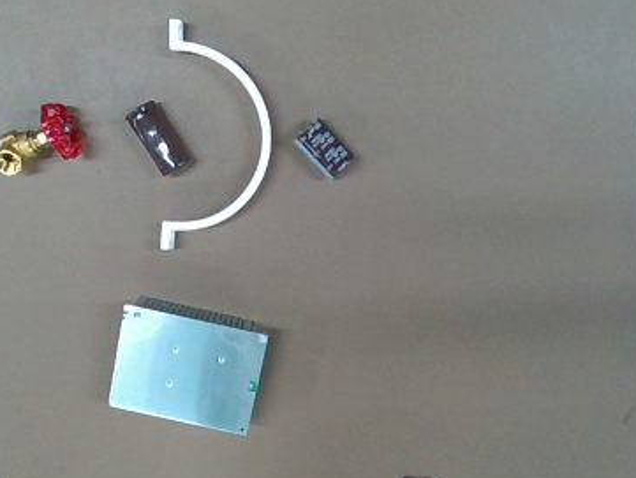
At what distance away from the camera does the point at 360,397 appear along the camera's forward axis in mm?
649

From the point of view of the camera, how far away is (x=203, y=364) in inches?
23.54

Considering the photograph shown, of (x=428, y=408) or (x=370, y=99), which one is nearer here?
(x=370, y=99)

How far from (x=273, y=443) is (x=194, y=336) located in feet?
0.47

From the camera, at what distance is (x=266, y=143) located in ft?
1.95

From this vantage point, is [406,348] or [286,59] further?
[406,348]

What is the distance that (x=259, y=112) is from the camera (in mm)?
588

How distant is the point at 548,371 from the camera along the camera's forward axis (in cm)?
65.4

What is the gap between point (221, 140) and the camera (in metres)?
0.60

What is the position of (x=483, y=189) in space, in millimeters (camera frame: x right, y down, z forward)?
(144, -43, 624)

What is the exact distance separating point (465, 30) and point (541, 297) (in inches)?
9.67

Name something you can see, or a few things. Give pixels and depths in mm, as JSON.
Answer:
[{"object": "small dark capacitor", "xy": [159, 138], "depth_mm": 577}]

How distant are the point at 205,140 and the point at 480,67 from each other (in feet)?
0.81

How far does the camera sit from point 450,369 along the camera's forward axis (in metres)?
0.65

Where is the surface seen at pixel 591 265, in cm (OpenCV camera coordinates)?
(24.3, 2.4, 64.0)

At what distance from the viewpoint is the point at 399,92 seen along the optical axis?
60.7 centimetres

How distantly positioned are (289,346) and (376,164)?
0.604ft
